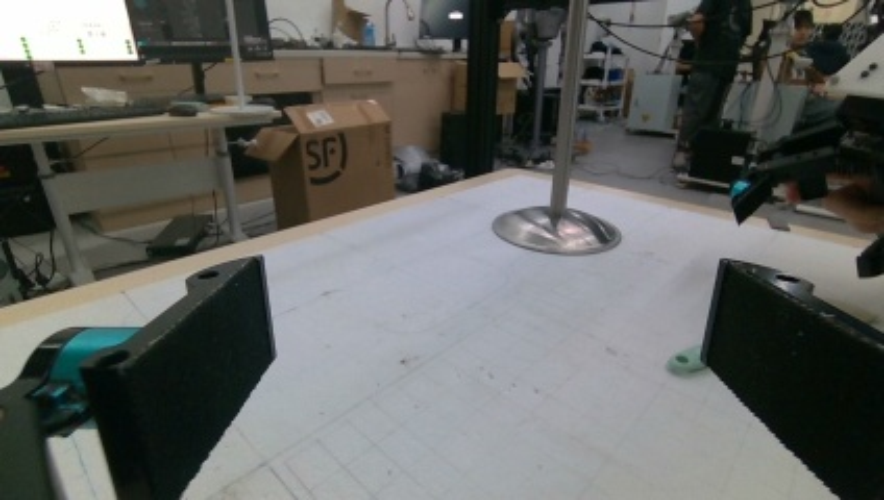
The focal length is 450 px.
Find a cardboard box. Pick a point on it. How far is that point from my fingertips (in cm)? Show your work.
Where the fingertips would meet: pixel (483, 275), depth ≈ 11.2 cm
Cardboard box: pixel (326, 153), depth ≈ 179.7 cm
Forward = object depth - fingertip depth = 179.7 - 11.2 = 168.5 cm
Right of the fingertips ≈ -46.4 cm
Down from the fingertips ≈ -38.8 cm
Distance = √(forward² + right² + down²) = √(168.5² + (-46.4)² + (-38.8)²) = 179.0 cm
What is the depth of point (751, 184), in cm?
37.5
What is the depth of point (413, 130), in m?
3.230
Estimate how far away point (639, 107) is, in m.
4.117
